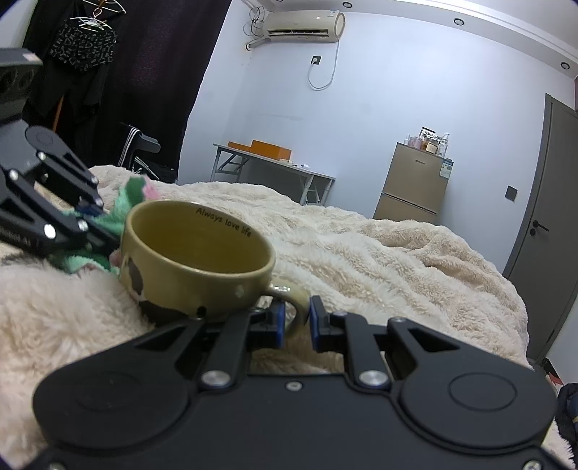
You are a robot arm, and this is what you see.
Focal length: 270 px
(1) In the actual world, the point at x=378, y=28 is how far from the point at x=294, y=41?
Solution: Approximately 2.9 ft.
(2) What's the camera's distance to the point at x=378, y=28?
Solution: Roughly 6.0 ft.
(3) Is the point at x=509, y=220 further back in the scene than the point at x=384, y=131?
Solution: no
